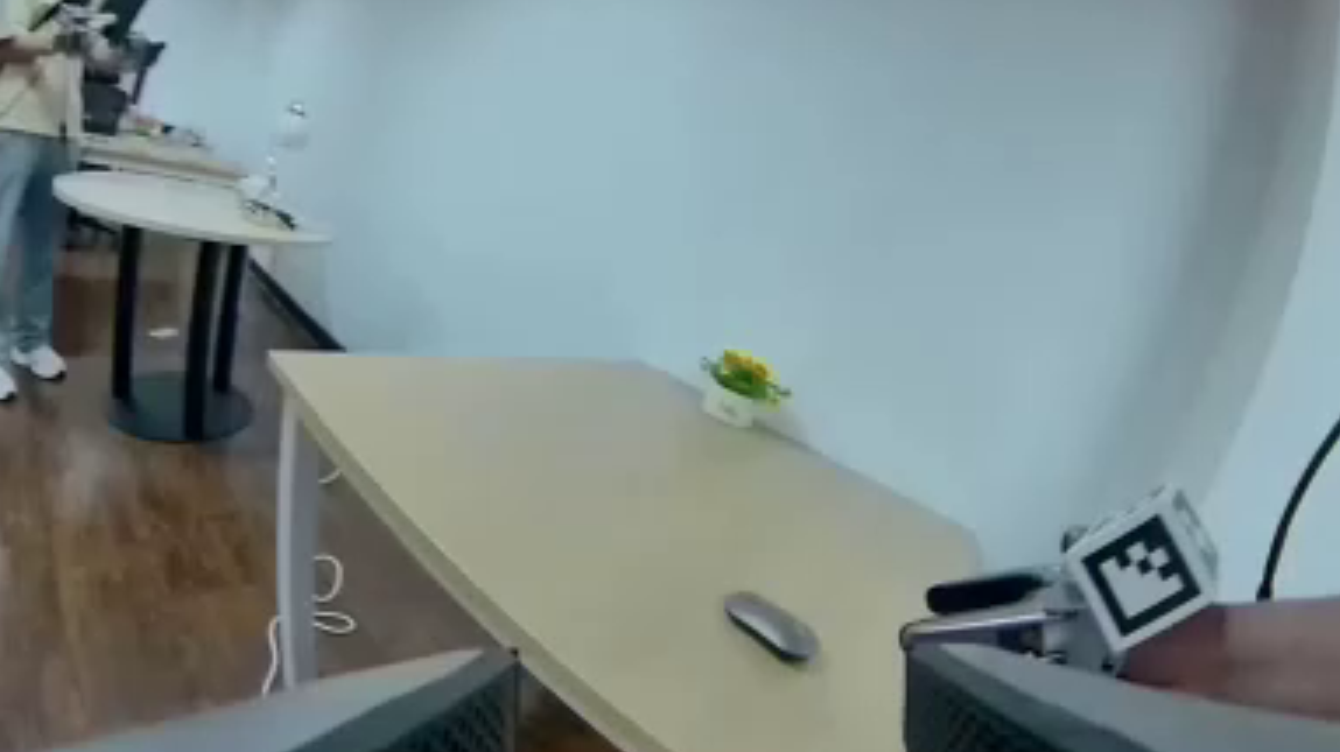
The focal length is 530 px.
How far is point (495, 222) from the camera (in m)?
1.802
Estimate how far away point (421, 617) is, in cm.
124.3
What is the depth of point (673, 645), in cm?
46.8
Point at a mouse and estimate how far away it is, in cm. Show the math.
Location: (771, 624)
Edges: (725, 597), (812, 655)
Size in pixels = sqrt((812 - 725)^2 + (655 - 597)^2) = 105 px
Real size: about 10.9 cm
Distance from the camera = focal length * real size / size in pixels = 530 * 10.9 / 105 = 55.0 cm
